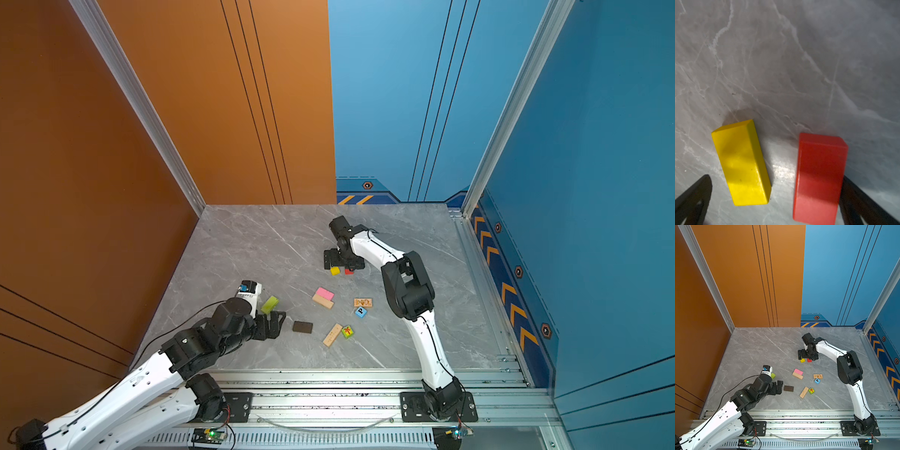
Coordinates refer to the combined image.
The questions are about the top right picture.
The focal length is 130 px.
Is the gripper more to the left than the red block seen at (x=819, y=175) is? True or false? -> true
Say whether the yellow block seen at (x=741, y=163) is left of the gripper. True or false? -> true
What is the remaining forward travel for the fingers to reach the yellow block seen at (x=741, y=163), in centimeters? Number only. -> 0.5
